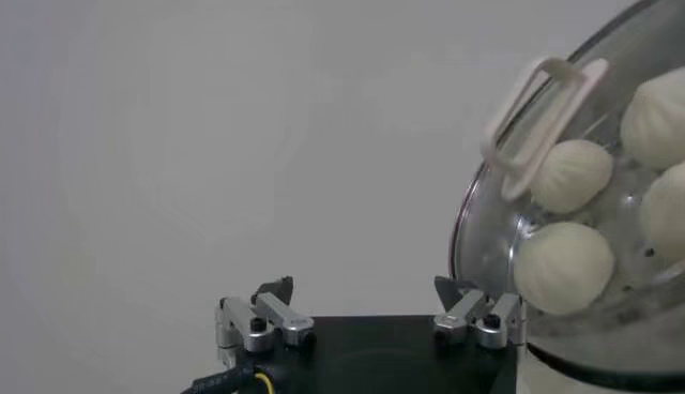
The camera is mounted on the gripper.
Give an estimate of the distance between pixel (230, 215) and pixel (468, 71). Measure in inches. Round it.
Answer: 17 in
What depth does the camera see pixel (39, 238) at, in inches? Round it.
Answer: 23 in
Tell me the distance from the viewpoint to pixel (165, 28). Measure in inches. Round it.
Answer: 21 in
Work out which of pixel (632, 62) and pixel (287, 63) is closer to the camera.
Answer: pixel (632, 62)
